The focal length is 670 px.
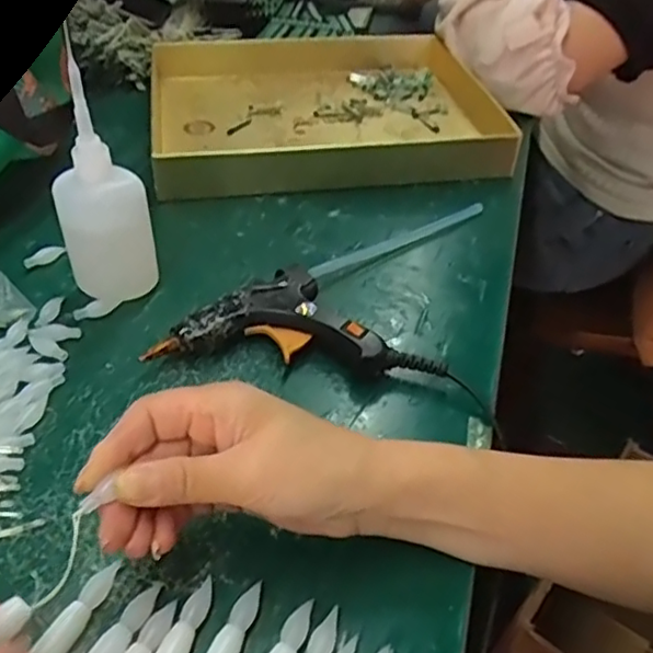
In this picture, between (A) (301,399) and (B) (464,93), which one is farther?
(B) (464,93)

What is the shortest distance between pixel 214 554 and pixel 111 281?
201 mm

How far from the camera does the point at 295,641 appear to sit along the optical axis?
0.939 feet

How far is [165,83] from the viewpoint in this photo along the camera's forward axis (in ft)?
2.20

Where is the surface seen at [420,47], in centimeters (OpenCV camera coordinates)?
(10.0, -29.8, 71.6)

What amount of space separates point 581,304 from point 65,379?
3.066 ft

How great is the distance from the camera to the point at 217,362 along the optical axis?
1.359ft

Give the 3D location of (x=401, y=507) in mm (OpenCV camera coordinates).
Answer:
(33, 79, 294)

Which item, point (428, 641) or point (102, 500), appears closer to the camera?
point (102, 500)

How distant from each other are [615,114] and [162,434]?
2.431ft

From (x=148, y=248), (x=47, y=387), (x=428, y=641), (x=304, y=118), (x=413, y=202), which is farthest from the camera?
(x=304, y=118)

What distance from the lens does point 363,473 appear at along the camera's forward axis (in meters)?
0.28

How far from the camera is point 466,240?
20.63 inches

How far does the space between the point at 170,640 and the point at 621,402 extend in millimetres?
1708

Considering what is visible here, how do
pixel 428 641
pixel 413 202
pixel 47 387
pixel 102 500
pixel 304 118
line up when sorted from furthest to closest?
pixel 304 118 → pixel 413 202 → pixel 47 387 → pixel 428 641 → pixel 102 500

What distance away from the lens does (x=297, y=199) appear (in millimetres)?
548

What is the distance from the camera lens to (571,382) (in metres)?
1.77

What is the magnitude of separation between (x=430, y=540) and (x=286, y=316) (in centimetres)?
16.5

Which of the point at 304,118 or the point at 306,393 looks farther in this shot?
the point at 304,118

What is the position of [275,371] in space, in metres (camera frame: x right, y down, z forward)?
(-0.031, 0.028, 0.411)

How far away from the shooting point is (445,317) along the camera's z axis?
1.496 ft

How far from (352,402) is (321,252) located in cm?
14.8

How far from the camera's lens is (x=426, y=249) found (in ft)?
1.68
